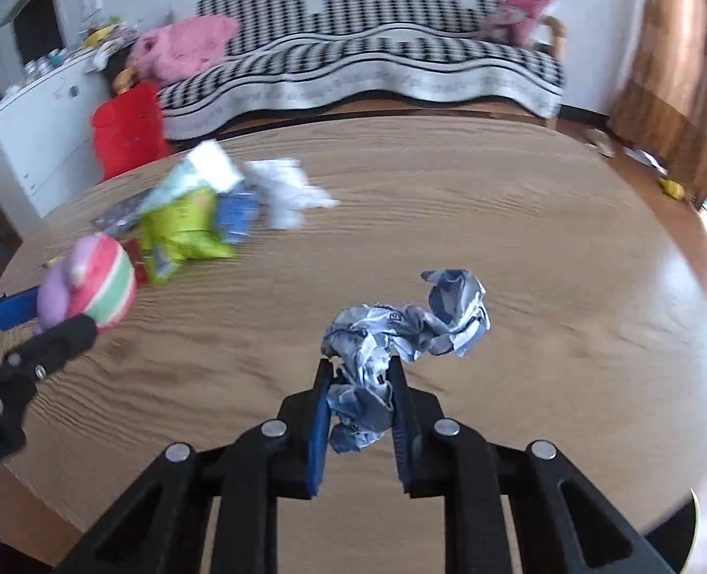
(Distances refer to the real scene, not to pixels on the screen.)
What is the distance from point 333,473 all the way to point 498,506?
0.124 meters

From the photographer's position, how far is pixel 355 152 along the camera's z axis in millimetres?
356

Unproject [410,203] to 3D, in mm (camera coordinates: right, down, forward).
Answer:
(53, -78, 283)

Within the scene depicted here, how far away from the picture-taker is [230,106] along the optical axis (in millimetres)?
856

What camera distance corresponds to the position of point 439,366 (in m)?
0.183

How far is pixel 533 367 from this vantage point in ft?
0.564

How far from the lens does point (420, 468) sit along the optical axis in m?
0.066

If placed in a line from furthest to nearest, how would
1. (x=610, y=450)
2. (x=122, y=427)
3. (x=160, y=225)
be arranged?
(x=160, y=225) → (x=122, y=427) → (x=610, y=450)

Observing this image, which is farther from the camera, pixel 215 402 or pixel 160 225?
pixel 160 225

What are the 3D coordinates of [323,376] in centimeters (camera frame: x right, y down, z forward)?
(-1.0, 3.0, 10.3)

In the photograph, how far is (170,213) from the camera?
241 mm

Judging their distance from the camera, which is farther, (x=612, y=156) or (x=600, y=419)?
(x=612, y=156)

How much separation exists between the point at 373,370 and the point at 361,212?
0.657 ft

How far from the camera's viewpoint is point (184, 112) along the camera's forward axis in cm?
85.5

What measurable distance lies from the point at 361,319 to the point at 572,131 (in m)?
1.975

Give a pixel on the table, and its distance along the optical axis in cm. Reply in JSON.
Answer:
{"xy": [513, 223], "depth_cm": 25.4}

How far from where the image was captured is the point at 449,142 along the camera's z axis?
0.357 metres

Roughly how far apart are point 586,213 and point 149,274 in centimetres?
43.1
